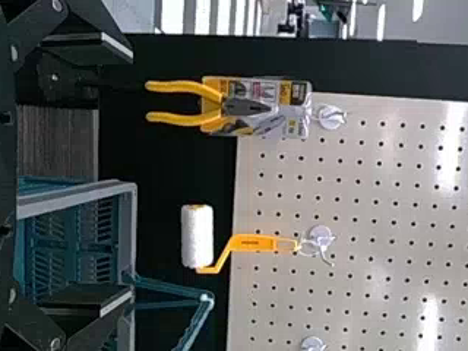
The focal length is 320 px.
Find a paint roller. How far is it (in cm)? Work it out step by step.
Pixel: (196, 214)
Edges: (182, 239), (291, 239)
Apparent size = 291 - 182 = 109 px
Physical size: about 14.7 cm
Depth = focal length * physical size / apparent size = 320 * 14.7 / 109 = 43.2 cm
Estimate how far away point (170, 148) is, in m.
0.521
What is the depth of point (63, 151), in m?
0.503
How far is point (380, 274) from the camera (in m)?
0.479
